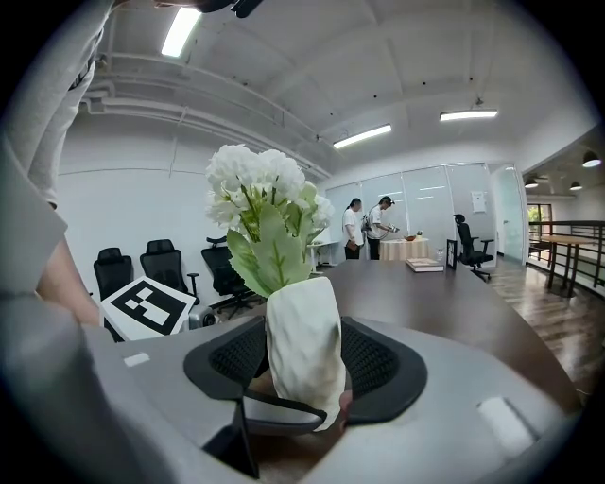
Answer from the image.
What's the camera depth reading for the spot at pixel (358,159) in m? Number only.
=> 3.42
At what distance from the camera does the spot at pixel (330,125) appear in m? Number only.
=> 2.68
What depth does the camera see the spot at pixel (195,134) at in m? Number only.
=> 1.63
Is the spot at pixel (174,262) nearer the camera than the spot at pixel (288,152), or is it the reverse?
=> spot at pixel (174,262)
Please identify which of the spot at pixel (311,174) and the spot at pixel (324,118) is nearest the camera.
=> spot at pixel (324,118)
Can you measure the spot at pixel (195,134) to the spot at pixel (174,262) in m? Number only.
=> 2.02
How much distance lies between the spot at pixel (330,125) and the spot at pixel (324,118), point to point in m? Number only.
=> 0.21
